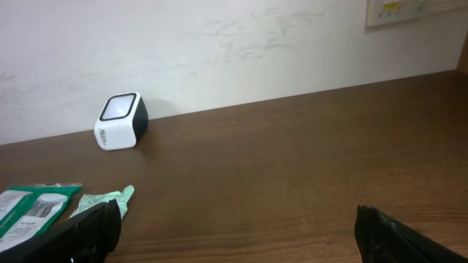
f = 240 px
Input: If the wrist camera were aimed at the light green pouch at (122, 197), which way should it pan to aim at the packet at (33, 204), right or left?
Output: left
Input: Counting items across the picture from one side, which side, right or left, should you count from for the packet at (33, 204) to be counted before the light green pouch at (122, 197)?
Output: left
